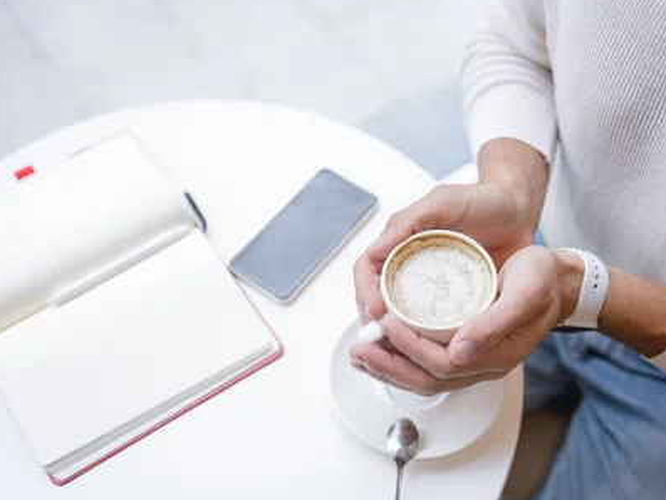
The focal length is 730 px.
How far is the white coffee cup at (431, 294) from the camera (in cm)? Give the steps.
Opposite edges: (379, 287), (498, 287)
Actual size across the line of sight ≈ 11.5 cm
Size in pixels = 498 − 379 = 119 px
Depth = focal length × actual size / size in pixels = 730 × 11.5 / 119 = 70.5 cm
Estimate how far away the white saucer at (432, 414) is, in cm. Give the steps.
Opposite edges: (330, 359), (492, 424)
Actual size across the line of sight ≈ 20.5 cm
Size in pixels = √((492 − 330)² + (424 − 359)²) = 175 px
Depth = focal length × actual size / size in pixels = 730 × 20.5 / 175 = 85.5 cm
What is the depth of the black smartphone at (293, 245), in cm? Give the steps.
Opposite edges: (357, 184), (254, 288)
Actual size across the line of sight ≈ 19.1 cm
Size in pixels = √((357 − 254)² + (288 − 184)²) = 146 px
Depth = focal length × actual size / size in pixels = 730 × 19.1 / 146 = 95.5 cm
